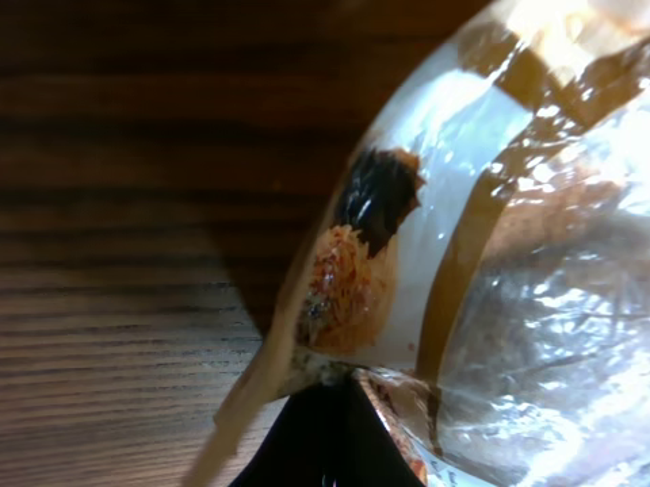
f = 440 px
In this image, is the spot at [382, 318] over 6 cm away from the camera?
[1] No
[2] Yes

2

In this image, is the spot at [390, 95] over 3 cm away from the camera?
[1] Yes
[2] No

1

In this image, is the spot at [25, 428] over 14 cm away from the camera?
[1] No
[2] Yes

1

In this image, is the spot at [629, 453] over 20 cm away from the camera?
[1] Yes
[2] No

2

In this image, is the spot at [447, 264] over 10 cm away from the camera?
[1] No
[2] Yes

1

In this image, is the spot at [490, 141] over 3.8 cm away from the camera?
[1] No
[2] Yes

2

